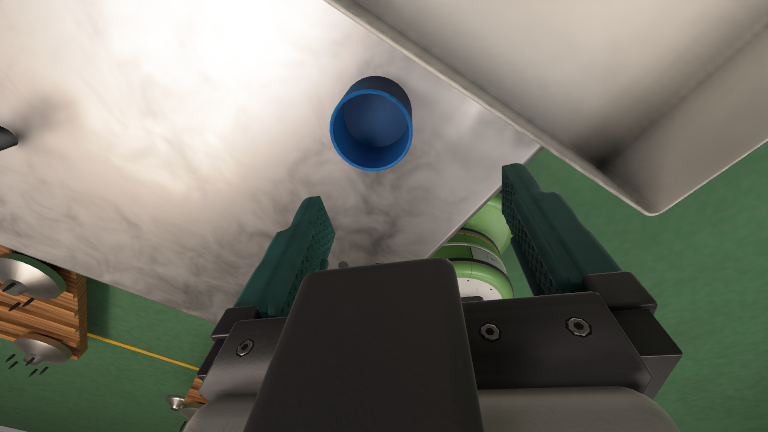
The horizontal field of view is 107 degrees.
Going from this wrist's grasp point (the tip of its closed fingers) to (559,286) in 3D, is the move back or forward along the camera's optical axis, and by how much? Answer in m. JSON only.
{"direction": "back", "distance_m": 0.074}

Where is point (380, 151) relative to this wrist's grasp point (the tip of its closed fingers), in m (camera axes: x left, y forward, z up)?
(0.018, 0.141, 0.060)

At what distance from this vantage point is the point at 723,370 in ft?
6.618

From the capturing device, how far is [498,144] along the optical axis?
0.302 meters

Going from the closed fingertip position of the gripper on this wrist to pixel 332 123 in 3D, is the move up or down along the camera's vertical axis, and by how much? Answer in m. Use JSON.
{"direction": "up", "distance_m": 0.071}

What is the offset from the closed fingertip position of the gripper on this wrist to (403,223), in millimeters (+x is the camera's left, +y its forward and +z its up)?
(-11, 214, -17)

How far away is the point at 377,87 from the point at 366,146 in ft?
0.257

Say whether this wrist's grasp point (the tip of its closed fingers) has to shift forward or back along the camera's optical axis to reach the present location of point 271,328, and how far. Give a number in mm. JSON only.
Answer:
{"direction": "back", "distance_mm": 79}

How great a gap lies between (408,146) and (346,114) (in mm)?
82

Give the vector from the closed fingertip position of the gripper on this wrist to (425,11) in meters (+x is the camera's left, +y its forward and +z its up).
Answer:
(-0.020, 0.080, 0.162)

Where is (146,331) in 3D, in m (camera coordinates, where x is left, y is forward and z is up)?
(1.838, 2.232, -0.894)

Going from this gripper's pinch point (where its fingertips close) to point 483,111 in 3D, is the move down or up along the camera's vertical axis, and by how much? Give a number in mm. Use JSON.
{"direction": "up", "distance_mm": 96}

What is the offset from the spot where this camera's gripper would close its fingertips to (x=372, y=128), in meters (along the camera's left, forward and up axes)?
(0.026, 0.140, 0.083)

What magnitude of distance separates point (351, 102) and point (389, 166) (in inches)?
3.08

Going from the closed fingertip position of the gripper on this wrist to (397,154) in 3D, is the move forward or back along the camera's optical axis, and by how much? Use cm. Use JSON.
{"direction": "forward", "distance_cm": 11.2}

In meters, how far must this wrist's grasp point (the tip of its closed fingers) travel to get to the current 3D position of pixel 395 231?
0.224

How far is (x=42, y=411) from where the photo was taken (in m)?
3.488

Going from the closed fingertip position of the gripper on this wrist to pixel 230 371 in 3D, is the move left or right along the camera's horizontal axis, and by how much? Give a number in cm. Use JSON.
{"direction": "left", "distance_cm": 5.2}

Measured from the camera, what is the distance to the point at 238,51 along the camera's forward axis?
0.877 ft

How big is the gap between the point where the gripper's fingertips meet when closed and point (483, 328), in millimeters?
99
